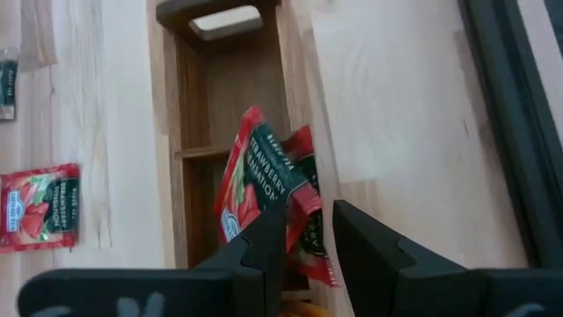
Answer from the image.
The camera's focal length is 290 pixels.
Q1. What's the left-right separation from the fingertips to the red strawberry sachet at pixel (40, 192)? In cm, please. Number only. Count left as positive.
A1. 20.8

Q2. Project the fingertip-to-red strawberry sachet at pixel (40, 192) vector onto the approach axis: how long is it? In cm, please. Number only.
A2. 11.0

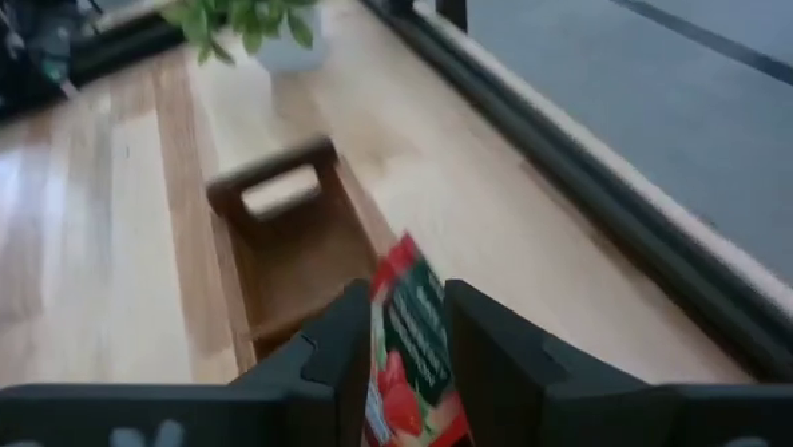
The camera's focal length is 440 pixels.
Q3. What's the left-right separation from the fingertips to the wooden tray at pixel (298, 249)? In cm, please. Number only. Count left as positive.
A3. 5.1

Q4. Project the fingertip-to-red strawberry sachet vector onto the approach axis: how long is it? In cm, please. Number only.
A4. 1.7

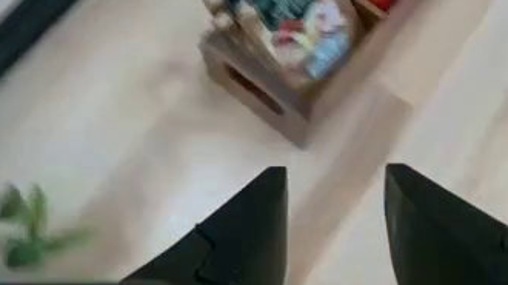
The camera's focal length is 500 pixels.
Q5. What's the left-right separation from the fingertips to the wooden tray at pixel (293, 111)? In cm, please. Number only. Use signs: + is left.
A5. 1.1

Q6. Project the fingertip-to-wooden tray vector onto the approach axis: how long is it? In cm, please. Number only.
A6. 15.8

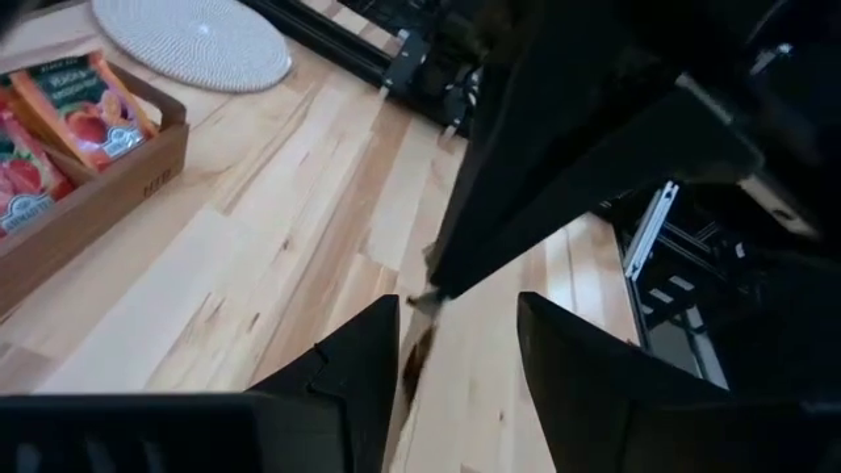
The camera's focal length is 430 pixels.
Q7. What's the left-right separation from the fingertips to the wooden tray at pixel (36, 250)? In cm, please. Number only. Positive means left.
A7. 22.9

Q8. Project the fingertip-to-wooden tray vector onto the approach axis: how long is it? In cm, please. Number only.
A8. 12.5

